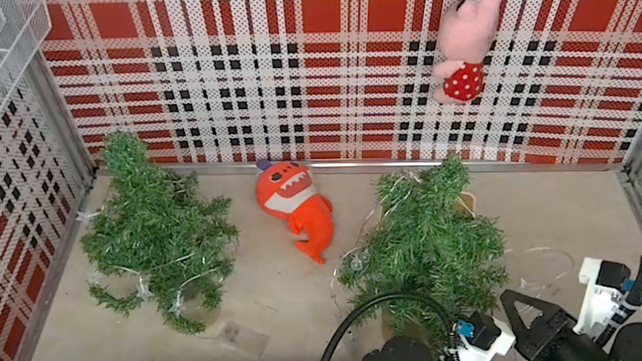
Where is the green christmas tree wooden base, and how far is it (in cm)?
(163, 240), 77.6 cm
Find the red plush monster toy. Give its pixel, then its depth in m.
(288, 191), 1.088 m
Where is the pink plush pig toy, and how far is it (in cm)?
(467, 31), 94.3 cm
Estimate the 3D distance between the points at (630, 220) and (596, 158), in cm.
16.9
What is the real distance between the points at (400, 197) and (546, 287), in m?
0.22
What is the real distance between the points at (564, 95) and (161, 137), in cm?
83.7
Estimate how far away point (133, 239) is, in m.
0.81
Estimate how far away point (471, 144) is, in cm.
126.9
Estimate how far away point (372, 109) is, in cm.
119.2
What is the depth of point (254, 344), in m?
0.98
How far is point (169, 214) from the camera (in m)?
0.77
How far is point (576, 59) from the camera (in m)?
1.09
